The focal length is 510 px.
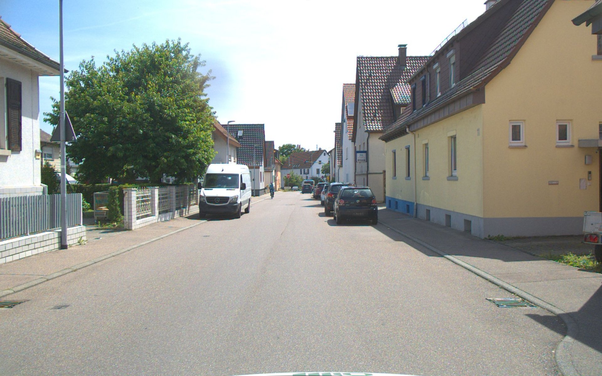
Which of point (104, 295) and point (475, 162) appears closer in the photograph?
point (104, 295)

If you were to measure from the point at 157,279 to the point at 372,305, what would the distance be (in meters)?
4.00

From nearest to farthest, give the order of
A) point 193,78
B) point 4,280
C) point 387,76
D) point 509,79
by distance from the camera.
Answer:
point 4,280
point 509,79
point 193,78
point 387,76

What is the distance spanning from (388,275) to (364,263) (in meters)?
1.28

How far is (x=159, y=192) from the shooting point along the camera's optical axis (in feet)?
71.2

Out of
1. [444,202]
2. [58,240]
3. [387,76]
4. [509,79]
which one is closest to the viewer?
[58,240]

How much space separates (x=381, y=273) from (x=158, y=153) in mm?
15938

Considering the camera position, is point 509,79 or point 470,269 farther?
point 509,79

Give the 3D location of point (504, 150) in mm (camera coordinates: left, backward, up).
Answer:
(-5100, -12979, 850)

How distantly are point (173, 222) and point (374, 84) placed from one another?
22783 millimetres

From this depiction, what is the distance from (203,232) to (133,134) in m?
8.27

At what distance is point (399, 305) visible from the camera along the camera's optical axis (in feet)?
21.3

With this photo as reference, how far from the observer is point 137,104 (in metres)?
21.3

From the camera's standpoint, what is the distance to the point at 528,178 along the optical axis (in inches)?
529

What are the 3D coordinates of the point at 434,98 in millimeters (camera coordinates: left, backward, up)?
(-5263, -20731, 3374)

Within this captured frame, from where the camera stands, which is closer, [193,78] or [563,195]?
[563,195]

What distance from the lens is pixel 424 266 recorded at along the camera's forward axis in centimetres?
956

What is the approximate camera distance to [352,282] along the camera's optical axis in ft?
26.1

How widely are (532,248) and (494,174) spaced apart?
8.66ft

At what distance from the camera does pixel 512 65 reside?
43.9ft

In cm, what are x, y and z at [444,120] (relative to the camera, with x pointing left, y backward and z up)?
(-464, -1695, 205)

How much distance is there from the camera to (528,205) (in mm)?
13398

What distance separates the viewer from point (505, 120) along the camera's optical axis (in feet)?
43.9
